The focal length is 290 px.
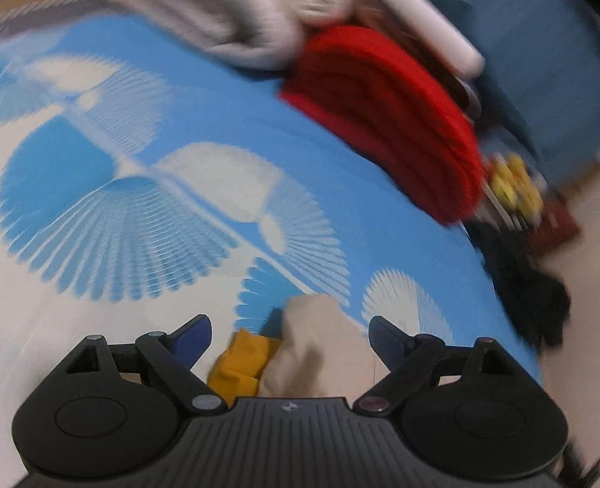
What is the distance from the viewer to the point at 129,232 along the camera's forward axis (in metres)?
0.237

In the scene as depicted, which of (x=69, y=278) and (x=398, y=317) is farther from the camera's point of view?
(x=398, y=317)

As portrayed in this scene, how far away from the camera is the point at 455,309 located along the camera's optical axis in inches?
22.17

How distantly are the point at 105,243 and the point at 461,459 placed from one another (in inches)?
11.06

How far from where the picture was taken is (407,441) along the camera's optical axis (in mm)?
47

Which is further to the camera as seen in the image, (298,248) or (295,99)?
(295,99)

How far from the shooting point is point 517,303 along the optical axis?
0.798 m

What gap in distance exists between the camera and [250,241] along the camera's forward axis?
12.57 inches

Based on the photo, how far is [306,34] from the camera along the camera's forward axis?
0.485 meters

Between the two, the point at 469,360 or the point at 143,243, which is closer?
the point at 469,360

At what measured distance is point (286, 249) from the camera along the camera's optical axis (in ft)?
1.133

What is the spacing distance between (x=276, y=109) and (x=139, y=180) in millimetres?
355

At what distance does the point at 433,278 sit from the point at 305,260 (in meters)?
0.354

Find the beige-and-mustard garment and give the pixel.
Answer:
(311,351)

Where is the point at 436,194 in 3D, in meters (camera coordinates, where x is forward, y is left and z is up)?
(0.633, -0.337, 0.122)

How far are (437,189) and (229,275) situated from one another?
0.555 m

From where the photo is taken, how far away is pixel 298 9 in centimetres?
43.6

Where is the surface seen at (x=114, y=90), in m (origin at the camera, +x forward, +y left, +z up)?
(0.305, 0.272, 0.230)

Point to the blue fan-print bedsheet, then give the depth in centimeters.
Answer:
(224, 122), 41.1 centimeters
